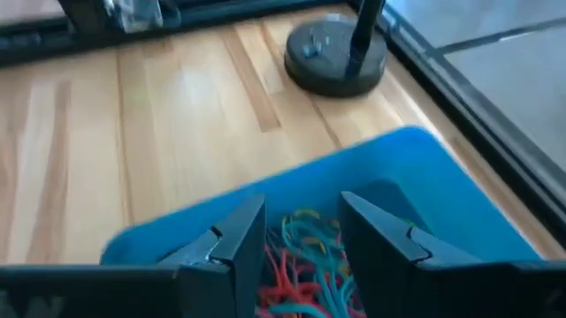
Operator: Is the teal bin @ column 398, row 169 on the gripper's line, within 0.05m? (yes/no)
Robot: No
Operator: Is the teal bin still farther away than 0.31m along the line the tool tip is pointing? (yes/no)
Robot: No
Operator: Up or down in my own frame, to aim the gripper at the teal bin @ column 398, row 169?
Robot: Down
